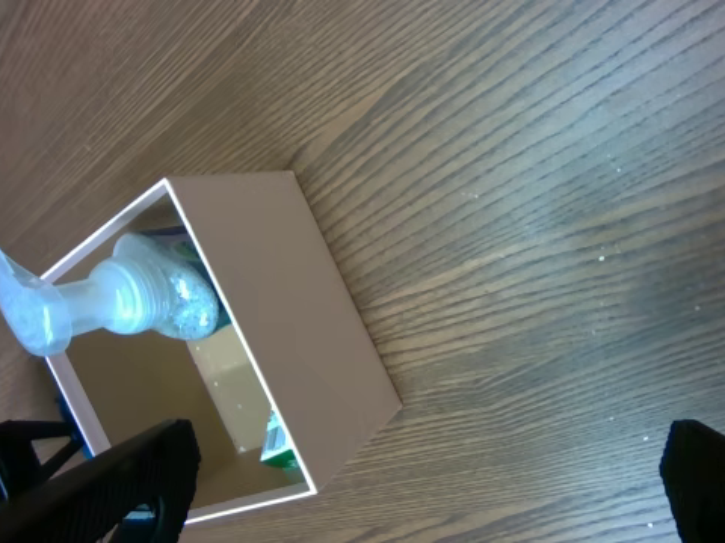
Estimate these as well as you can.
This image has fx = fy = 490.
So is the bottle left of the fingers, or right of them? Reply in plain English.
Hmm, left.

Lateral offset direction of the box @ 133,383 relative to the TCP: left or right? Reply in plain English.
Should be left.

Estimate depth: the bottle. Reply in plain English.
Depth: 25.5 centimetres.

How far is it, along the gripper's heading, from the fingertips to the box @ 133,383? Reply in plain English.
That'd be 23.7 centimetres.

